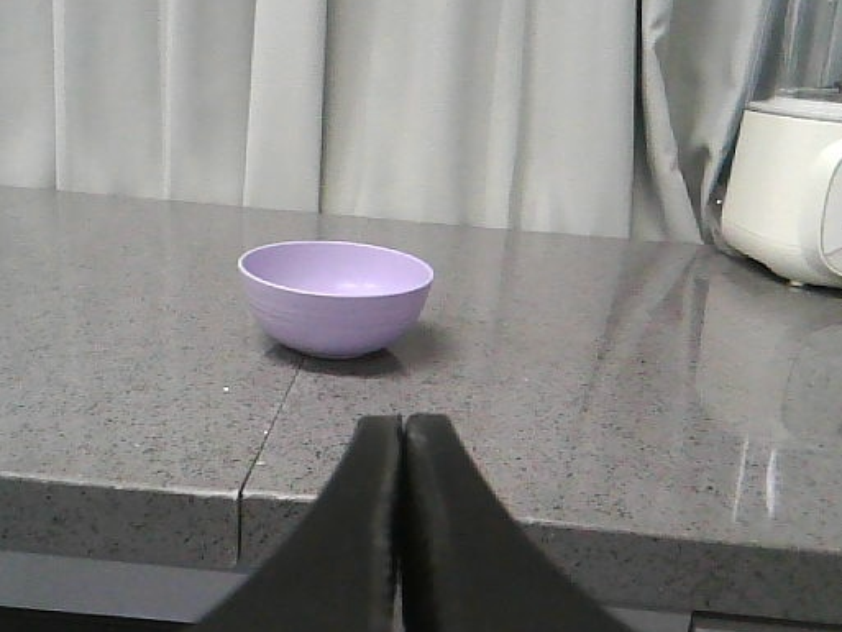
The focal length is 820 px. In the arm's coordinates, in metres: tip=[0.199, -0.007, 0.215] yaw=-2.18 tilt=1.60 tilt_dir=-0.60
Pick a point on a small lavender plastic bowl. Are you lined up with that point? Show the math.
Small lavender plastic bowl: at (329, 297)
Going straight down, the gripper lands: below the picture
Offset right in the picture ≈ -0.028 m
Offset up in the picture ≈ 0.366 m
Picture right, in the arm's axes = (cos(yaw), sin(yaw)) = (cos(-2.18), sin(-2.18)) = (-0.572, -0.820)
Picture up, in the arm's axes = (-sin(yaw), cos(yaw)) = (0.820, -0.572)
Move = offset right * picture right + offset up * picture up = -0.028 * (-0.572, -0.820) + 0.366 * (0.820, -0.572) = (0.316, -0.186) m
New position = tip + move = (0.199, -0.007) + (0.316, -0.186) = (0.515, -0.193) m
Length of the move = sqrt(0.316^2 + (-0.186)^2) = 0.367 m
Lined up (within 0.02 m)? 0.367 >= 0.02, so no
